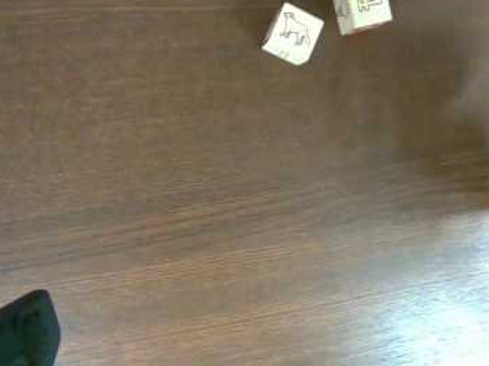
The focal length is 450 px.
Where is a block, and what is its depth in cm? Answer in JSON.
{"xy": [294, 32], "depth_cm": 30.3}
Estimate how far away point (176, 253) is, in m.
0.327
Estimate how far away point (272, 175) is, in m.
0.338
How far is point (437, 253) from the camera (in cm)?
37.0
